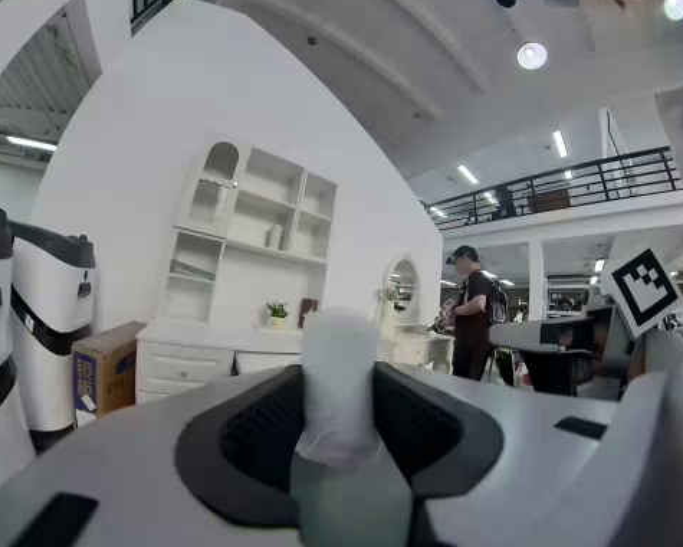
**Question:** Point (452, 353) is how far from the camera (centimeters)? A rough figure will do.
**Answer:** ~208 cm

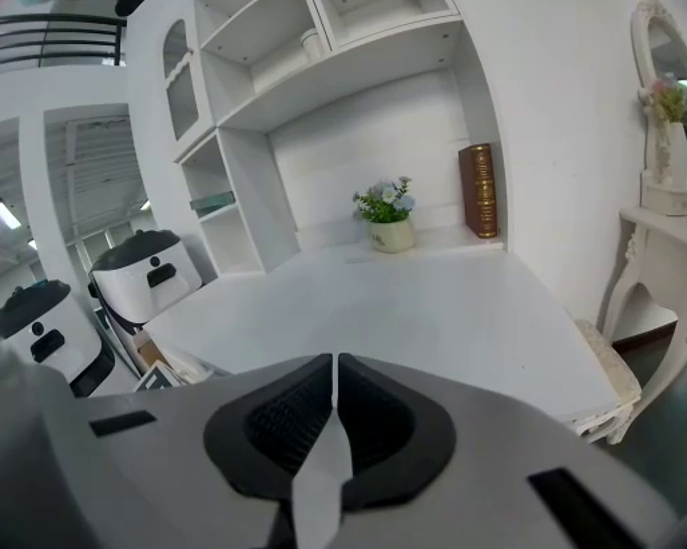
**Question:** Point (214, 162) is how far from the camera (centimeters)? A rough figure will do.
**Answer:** ~67 cm

